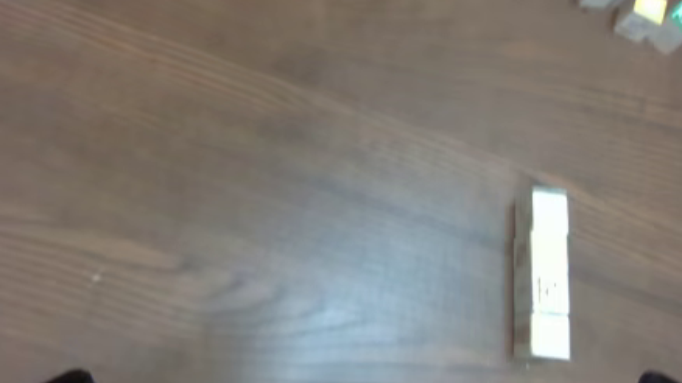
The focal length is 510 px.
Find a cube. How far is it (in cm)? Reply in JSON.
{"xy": [643, 10], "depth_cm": 45.7}
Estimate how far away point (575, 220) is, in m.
0.421
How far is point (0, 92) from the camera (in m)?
0.359
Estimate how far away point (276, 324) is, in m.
0.354
